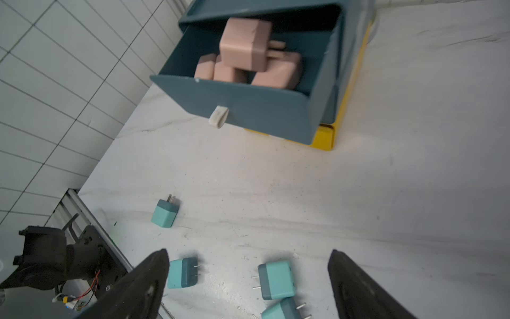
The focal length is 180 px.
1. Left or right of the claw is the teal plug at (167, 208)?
Left
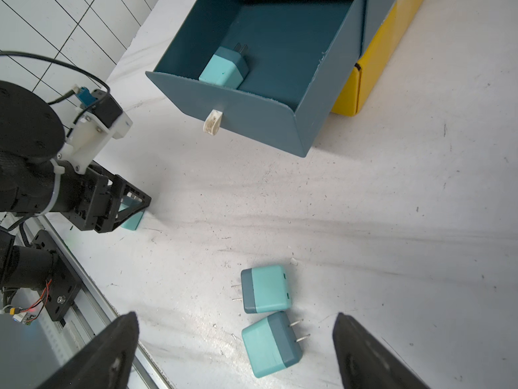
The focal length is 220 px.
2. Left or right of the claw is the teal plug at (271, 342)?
Right
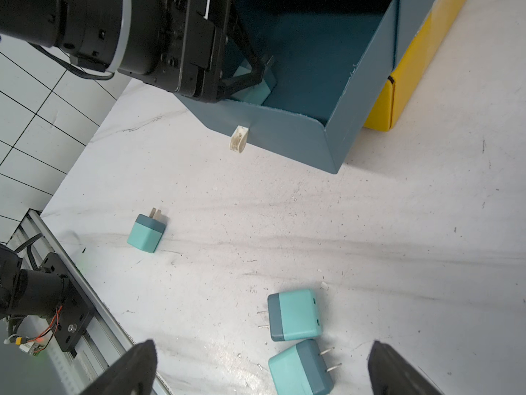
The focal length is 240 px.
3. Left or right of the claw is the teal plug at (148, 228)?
Left
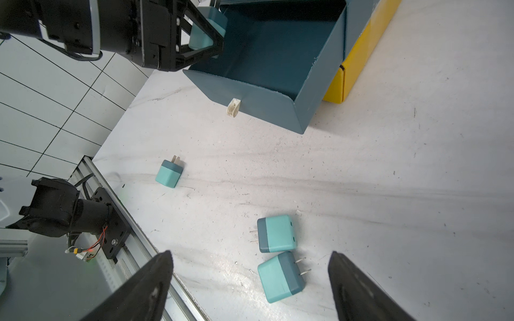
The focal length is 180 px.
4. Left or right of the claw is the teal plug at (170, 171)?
Left
